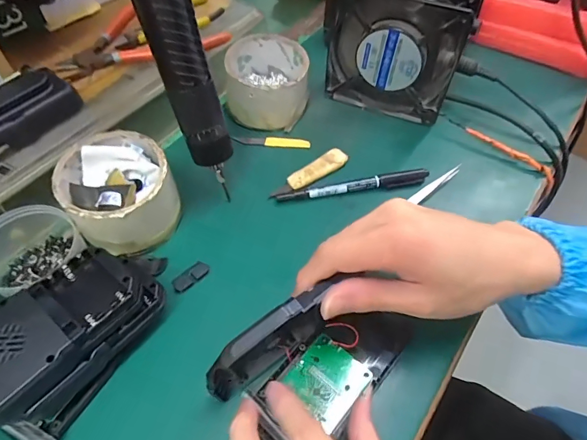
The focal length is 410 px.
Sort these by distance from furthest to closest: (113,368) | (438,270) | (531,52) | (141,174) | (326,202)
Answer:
(531,52)
(326,202)
(141,174)
(113,368)
(438,270)

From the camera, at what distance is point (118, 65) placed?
370 millimetres

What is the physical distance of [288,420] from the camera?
220 millimetres

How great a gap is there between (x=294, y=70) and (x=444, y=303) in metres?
0.296

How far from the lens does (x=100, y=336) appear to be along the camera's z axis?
0.248 meters

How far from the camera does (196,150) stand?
315 millimetres

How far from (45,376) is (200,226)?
0.158 metres

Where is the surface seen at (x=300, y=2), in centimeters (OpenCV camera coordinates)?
(1.0, -30.3, 57.3)

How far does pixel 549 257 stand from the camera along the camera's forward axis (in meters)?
0.257

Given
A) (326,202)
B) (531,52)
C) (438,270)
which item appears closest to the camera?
(438,270)

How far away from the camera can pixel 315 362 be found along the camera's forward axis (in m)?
0.275

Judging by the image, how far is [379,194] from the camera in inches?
14.54

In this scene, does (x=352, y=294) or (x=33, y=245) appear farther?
(x=33, y=245)

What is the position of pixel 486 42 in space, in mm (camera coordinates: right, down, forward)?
(235, -216, 500)

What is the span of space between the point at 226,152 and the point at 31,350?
18.2 cm

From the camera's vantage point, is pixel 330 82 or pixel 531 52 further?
pixel 531 52

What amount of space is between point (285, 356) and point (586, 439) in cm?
29.1

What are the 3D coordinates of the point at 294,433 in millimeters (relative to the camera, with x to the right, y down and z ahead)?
(0, 110, 212)

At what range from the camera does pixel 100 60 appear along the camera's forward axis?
36.8cm

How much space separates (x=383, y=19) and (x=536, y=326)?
0.281m

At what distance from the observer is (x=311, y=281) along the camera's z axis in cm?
24.7

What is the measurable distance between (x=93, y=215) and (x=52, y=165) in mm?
67
